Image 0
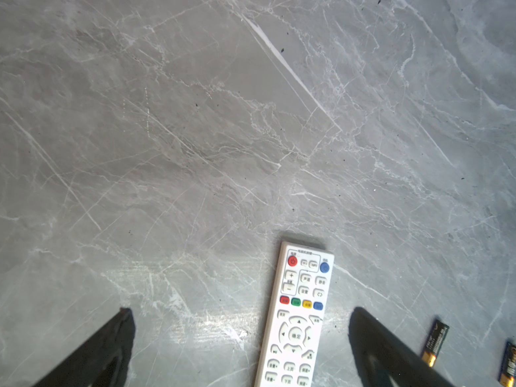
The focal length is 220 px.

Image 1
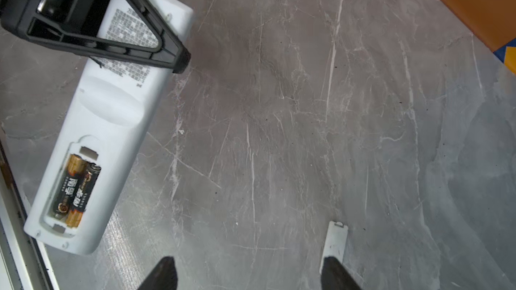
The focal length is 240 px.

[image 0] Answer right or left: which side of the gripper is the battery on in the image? right
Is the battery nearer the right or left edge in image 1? left
